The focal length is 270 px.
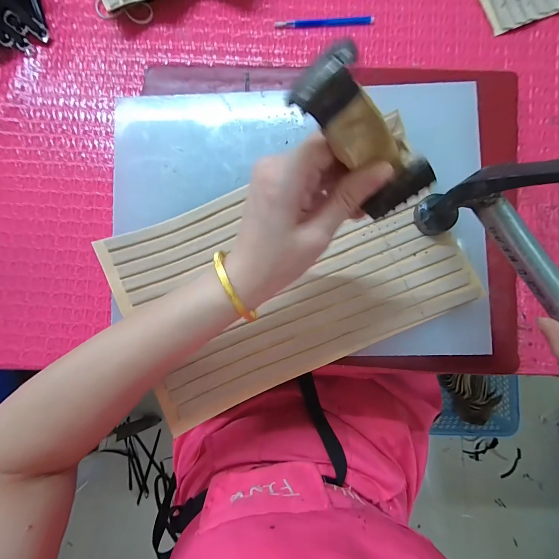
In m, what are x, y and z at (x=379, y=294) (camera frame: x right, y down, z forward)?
(0.093, 0.014, 0.254)

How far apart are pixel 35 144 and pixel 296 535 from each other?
0.47m

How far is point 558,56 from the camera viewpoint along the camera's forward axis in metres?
0.30

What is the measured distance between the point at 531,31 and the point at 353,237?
314 millimetres

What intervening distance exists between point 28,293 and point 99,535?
113.7 centimetres

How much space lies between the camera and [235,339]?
251 mm

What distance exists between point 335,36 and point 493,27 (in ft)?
0.57

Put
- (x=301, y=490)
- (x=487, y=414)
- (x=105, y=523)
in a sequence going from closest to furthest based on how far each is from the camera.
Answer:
1. (x=301, y=490)
2. (x=487, y=414)
3. (x=105, y=523)

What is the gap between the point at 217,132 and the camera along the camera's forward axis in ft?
0.88

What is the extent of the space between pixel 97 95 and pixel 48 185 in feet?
0.40

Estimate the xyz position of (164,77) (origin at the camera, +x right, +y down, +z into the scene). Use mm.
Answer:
(-124, -218, 294)

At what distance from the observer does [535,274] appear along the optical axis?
0.613ft

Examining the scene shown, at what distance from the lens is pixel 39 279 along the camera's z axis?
51.9 centimetres

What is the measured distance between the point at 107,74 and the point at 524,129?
1.566 feet

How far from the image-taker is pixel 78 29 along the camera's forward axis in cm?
32.6

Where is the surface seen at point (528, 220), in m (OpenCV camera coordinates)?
(0.264, -0.063, 0.289)

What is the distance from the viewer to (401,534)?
0.20 metres

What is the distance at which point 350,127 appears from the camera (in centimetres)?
12.2

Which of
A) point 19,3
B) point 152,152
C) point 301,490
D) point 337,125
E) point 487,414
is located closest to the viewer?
point 337,125

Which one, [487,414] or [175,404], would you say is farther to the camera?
[487,414]

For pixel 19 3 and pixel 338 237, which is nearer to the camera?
pixel 338 237

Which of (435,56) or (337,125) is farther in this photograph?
(435,56)

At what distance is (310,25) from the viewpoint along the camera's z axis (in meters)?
0.31
